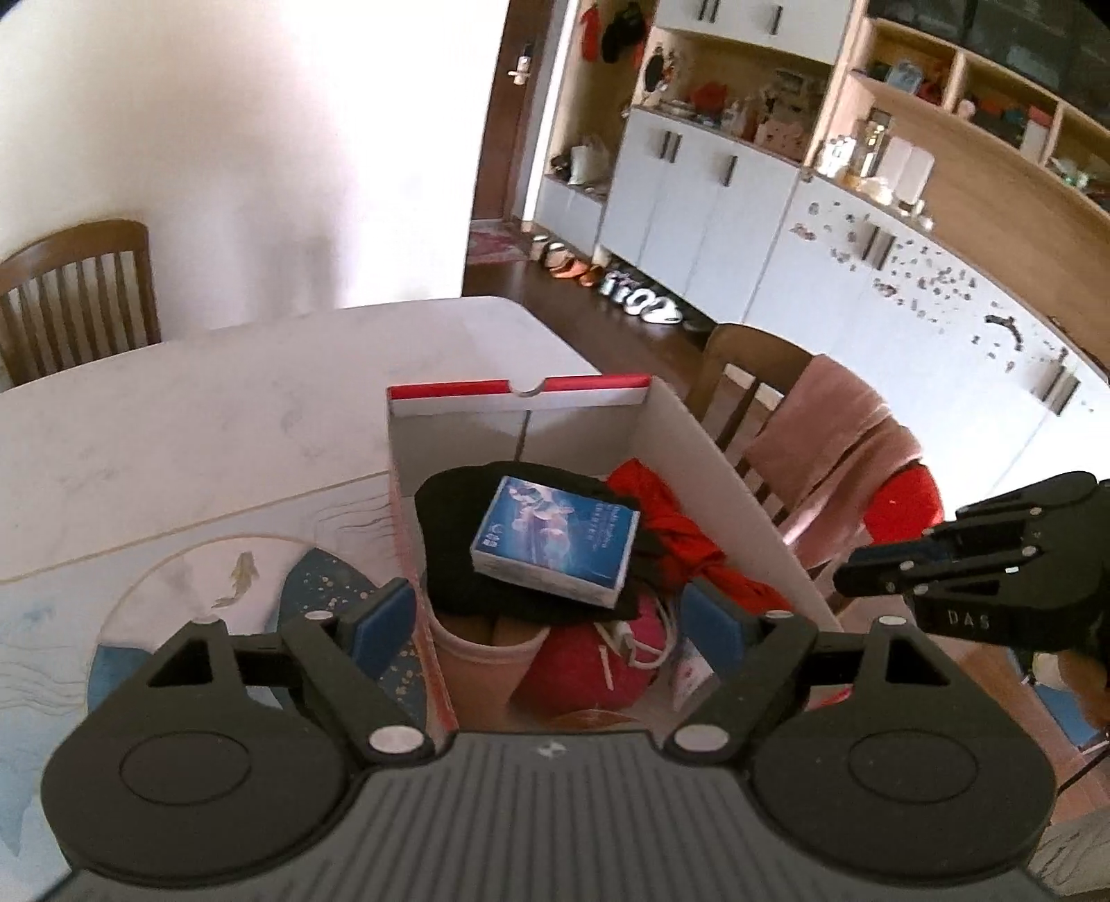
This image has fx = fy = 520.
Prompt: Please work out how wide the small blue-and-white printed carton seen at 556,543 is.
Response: About 77 mm

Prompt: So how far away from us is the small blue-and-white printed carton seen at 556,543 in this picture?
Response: About 257 mm

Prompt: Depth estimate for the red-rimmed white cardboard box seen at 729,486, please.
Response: About 332 mm

